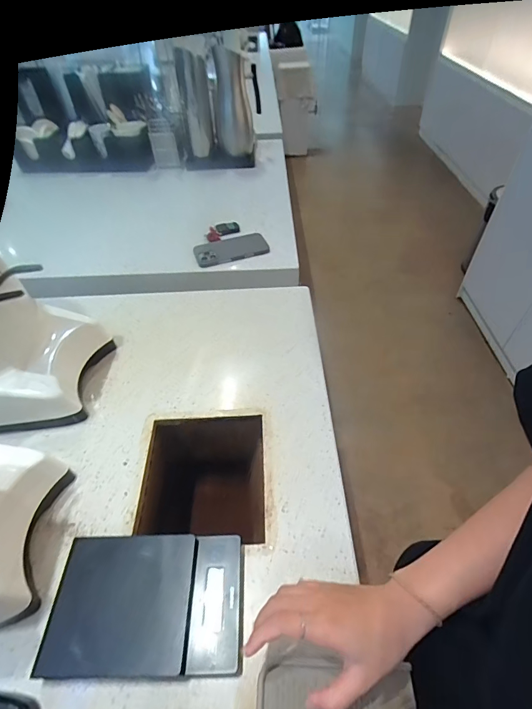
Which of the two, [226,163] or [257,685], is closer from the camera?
[257,685]

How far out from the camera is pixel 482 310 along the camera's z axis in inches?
62.22

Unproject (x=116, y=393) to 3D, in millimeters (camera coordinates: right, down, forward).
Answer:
(-235, 61, 580)

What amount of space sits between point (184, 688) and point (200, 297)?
0.58 m

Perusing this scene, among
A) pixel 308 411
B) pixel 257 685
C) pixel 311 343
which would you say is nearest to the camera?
pixel 257 685

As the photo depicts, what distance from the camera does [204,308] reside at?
707 mm

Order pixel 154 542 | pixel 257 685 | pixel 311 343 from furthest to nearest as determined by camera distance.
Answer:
1. pixel 311 343
2. pixel 154 542
3. pixel 257 685

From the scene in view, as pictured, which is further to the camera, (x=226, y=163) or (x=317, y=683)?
(x=226, y=163)

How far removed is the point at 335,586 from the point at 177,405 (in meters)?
0.33

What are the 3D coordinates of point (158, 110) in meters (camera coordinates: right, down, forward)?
(-0.305, -0.693, 1.046)

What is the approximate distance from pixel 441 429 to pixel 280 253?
40.39 inches

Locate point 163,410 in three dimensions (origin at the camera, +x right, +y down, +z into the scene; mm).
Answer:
(-155, 84, 556)

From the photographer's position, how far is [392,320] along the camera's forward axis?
74.23 inches

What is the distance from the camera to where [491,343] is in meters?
1.62

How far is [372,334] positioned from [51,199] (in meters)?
1.42

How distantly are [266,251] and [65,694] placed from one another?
0.76 meters

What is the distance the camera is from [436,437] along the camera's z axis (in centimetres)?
141.4

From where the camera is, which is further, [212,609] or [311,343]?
[311,343]

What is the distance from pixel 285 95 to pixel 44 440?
100.06 inches

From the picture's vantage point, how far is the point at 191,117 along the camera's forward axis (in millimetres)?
1102

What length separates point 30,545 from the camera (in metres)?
0.43

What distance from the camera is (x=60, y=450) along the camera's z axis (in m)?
0.52

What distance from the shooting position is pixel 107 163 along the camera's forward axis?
44.06 inches
